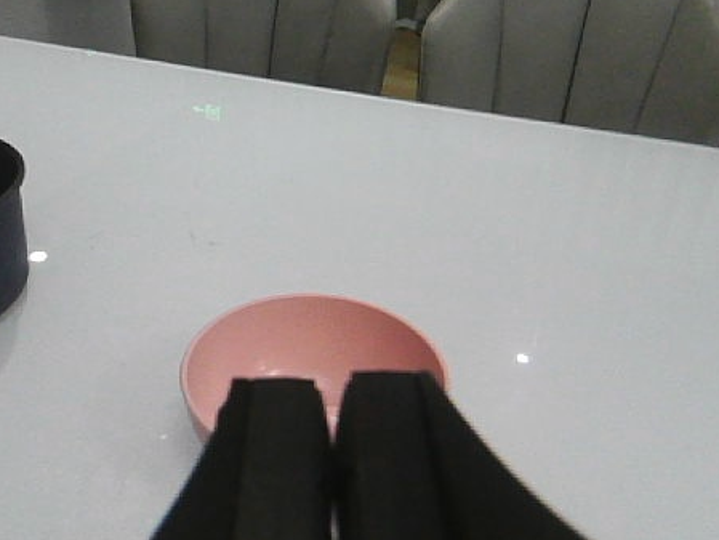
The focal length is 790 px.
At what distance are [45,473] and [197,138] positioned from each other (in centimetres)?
45.1

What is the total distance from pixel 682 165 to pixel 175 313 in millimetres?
555

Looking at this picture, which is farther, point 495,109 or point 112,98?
point 495,109

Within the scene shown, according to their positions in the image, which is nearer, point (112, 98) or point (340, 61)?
point (112, 98)

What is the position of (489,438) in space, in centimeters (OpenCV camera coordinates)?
(7.2, 9.4, 45.5)

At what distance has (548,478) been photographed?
43.8 cm

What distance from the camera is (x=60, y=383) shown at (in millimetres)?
462

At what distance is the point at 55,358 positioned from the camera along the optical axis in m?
0.481

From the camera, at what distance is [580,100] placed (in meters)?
1.295

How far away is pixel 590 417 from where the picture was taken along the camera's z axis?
1.585 feet

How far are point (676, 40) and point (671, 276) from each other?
69.7 centimetres

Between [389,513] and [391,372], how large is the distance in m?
0.030

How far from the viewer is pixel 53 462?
1.349ft

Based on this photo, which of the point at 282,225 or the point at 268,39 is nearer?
the point at 282,225

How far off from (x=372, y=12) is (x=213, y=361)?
95.6 centimetres

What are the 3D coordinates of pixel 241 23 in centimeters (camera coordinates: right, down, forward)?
(-21.6, -45.0, 140.6)

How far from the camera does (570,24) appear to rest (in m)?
1.271

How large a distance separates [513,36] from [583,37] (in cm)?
11.1

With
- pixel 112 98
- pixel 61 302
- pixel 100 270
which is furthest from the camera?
pixel 112 98

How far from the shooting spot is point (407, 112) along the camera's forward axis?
89.6cm

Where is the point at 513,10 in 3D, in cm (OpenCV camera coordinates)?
(24.6, -41.6, 126.2)

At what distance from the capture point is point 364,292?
574 millimetres

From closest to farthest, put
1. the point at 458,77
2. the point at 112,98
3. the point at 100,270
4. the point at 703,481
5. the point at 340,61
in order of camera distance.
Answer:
the point at 703,481 < the point at 100,270 < the point at 112,98 < the point at 458,77 < the point at 340,61
